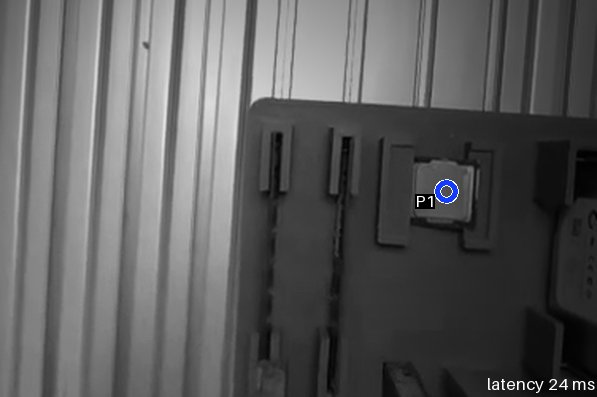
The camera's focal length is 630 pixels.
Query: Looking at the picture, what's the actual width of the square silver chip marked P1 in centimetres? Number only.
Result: 3.2
